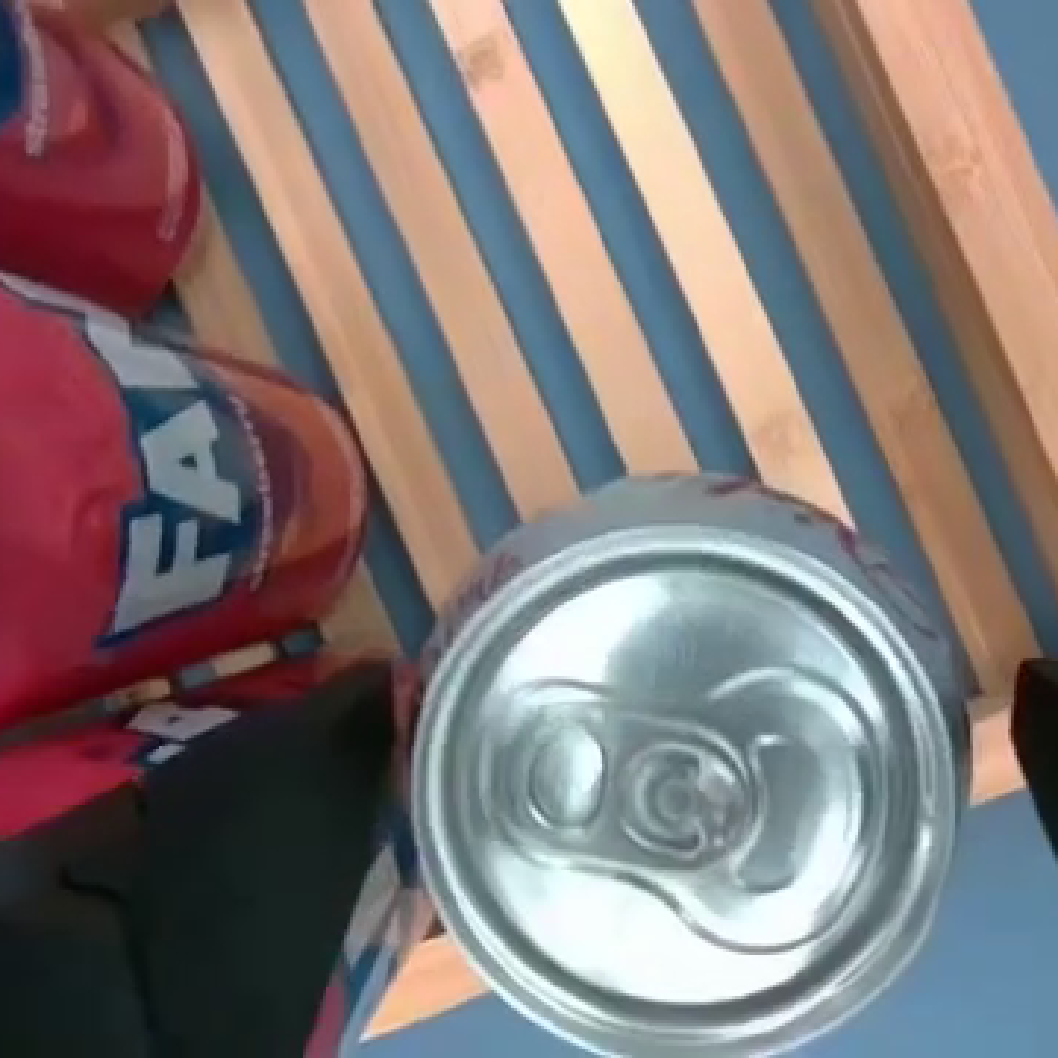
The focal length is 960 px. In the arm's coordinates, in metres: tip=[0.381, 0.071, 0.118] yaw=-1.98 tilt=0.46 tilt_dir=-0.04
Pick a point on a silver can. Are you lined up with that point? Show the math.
Silver can: at (680, 771)
Where the gripper would land: (704, 702)
Gap right in the picture: about -0.001 m
Gap up in the picture: about -0.006 m
Picture right, in the arm's axes = (cos(yaw), sin(yaw)) = (cos(-1.98), sin(-1.98)) = (-0.398, -0.917)
Picture up, in the arm's axes = (-sin(yaw), cos(yaw)) = (0.917, -0.398)
Move = gap right * picture right + gap up * picture up = -0.001 * (-0.398, -0.917) + (-0.006) * (0.917, -0.398) = (-0.005, 0.003) m
Target = tip + move = (0.381, 0.071) + (-0.005, 0.003) = (0.376, 0.074) m
Length of the move = sqrt((-0.005)^2 + 0.003^2) = 0.006 m
Lined up (within 0.02 m)? 0.006 < 0.02, so yes
